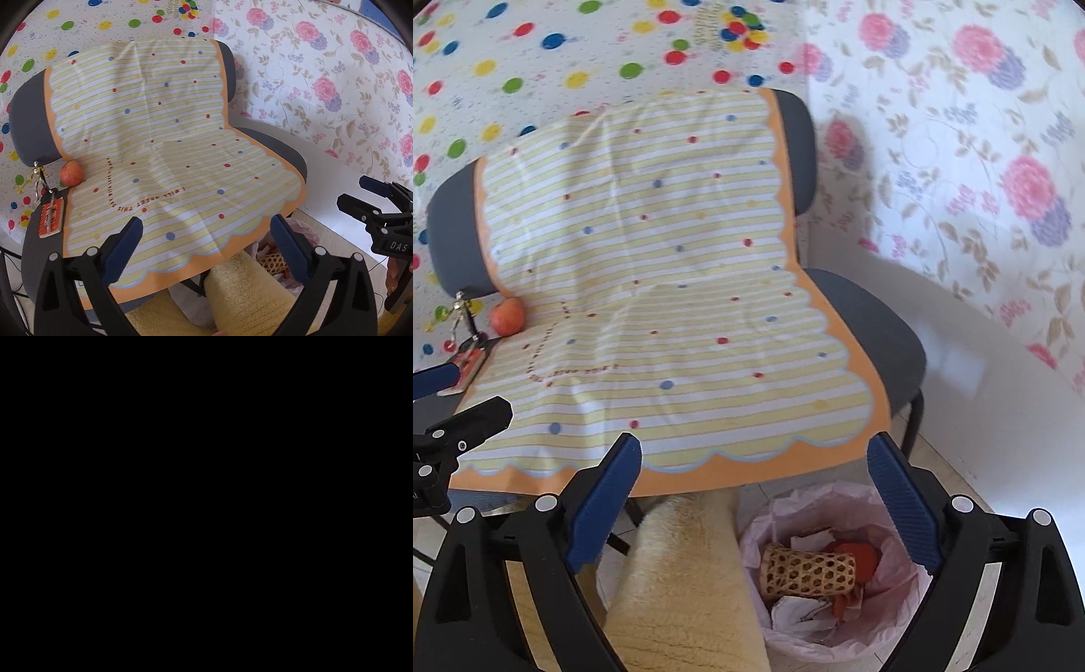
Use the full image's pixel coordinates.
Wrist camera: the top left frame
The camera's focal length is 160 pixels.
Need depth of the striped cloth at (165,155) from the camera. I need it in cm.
42.3 cm
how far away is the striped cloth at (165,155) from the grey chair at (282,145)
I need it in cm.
36.4 cm
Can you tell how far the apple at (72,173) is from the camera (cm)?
31.1 cm
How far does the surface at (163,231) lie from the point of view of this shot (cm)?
24.3 cm
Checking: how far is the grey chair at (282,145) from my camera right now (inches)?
18.6 in
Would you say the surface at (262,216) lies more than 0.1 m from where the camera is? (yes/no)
Yes
